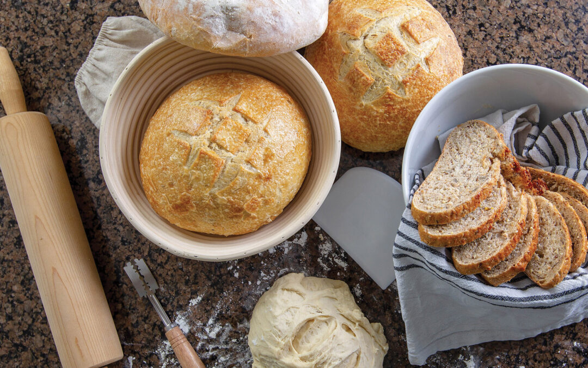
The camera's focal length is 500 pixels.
The physical width of the plastic dough scraper seen at (365, 219) comes out to 91 mm.
The round sourdough loaf seen at (225, 154) is roughly 156 mm across.
Depth-wise, of the round sourdough loaf seen at (225, 154) and the beige linen cloth, the nearer is the round sourdough loaf.
